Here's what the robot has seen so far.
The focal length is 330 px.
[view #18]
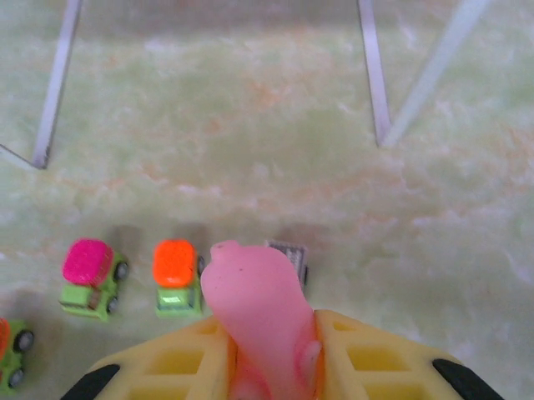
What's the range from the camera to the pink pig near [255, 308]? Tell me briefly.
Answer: 0.073 m, roughly.
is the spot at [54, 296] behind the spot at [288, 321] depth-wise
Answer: Yes.
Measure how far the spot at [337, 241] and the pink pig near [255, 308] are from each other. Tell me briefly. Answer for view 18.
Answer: Just about 0.169 m.
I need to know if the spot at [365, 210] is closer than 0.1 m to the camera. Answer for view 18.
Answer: No.
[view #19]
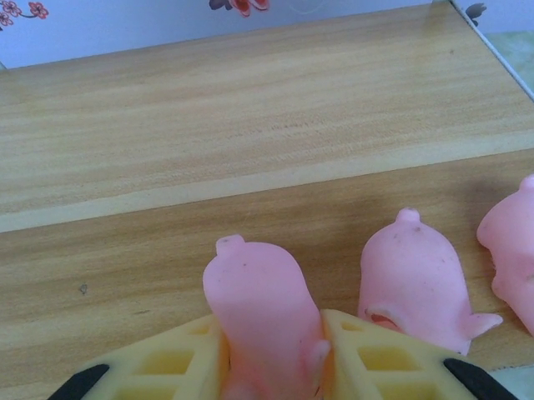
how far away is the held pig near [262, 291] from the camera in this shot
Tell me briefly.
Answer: 0.075 m, roughly.
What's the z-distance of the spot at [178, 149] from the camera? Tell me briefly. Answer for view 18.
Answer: Its depth is about 0.264 m.
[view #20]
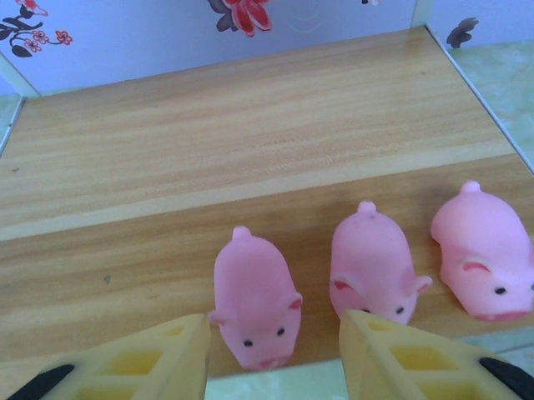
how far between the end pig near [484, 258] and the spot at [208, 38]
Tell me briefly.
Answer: My estimate is 0.438 m.
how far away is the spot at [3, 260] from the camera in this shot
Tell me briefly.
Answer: 0.161 m from the camera.
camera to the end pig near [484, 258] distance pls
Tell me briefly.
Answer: It's about 0.108 m away.
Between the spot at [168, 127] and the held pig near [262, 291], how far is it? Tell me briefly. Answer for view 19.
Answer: roughly 0.114 m
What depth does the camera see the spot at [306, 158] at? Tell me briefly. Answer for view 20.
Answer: 0.173 m, roughly.
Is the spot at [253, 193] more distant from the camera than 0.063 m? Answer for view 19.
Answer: Yes.
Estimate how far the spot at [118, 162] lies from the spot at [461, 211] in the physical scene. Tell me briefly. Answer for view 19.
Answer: That's roughly 0.149 m.
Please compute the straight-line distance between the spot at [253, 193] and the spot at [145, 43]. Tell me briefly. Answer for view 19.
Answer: Roughly 0.396 m in a straight line.
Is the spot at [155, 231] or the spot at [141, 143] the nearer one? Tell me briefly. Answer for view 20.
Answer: The spot at [155, 231] is nearer the lens.
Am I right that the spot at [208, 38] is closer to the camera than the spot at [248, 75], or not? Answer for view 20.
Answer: No.
